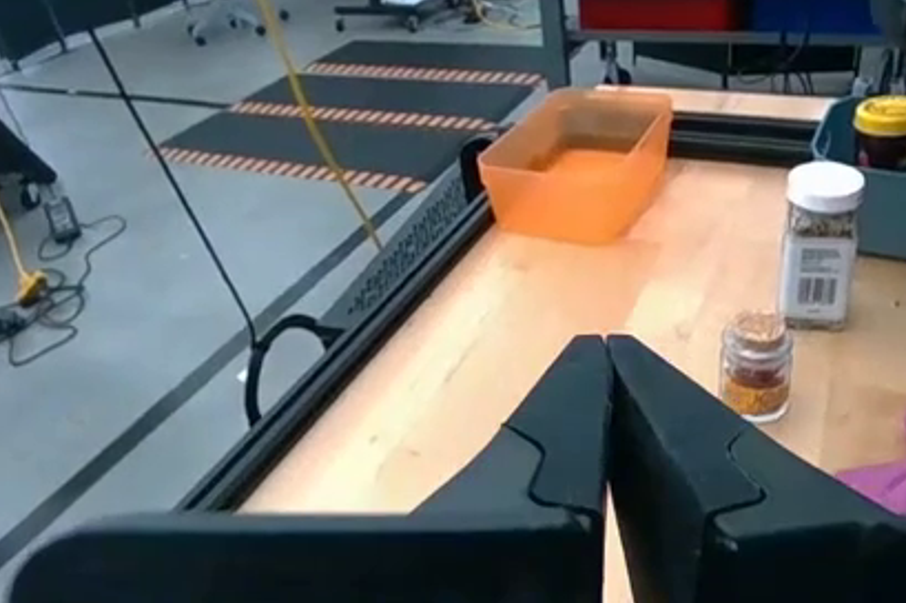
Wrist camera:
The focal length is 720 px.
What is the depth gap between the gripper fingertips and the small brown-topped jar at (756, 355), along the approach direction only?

~262 mm

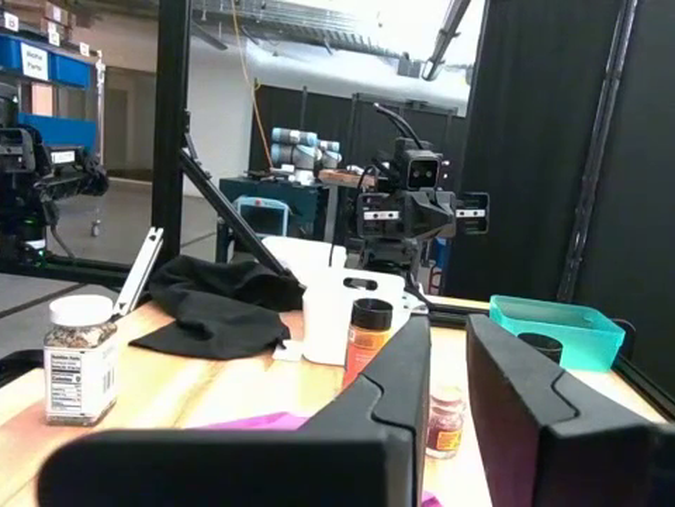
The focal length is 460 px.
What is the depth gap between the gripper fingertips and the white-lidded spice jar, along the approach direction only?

~231 mm

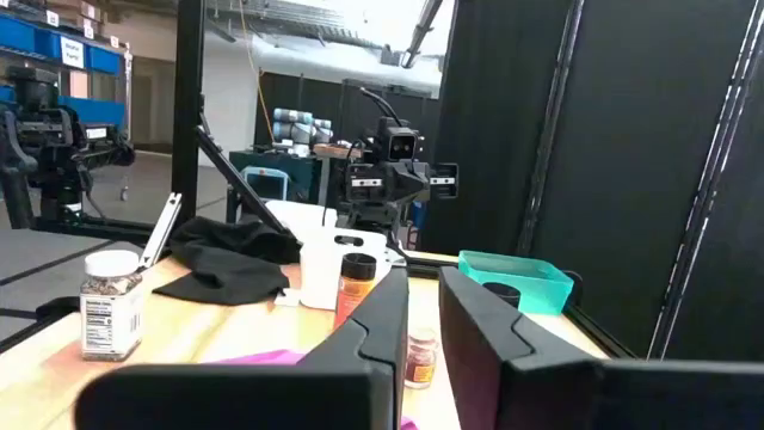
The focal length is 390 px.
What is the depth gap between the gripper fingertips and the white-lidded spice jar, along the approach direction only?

~230 mm

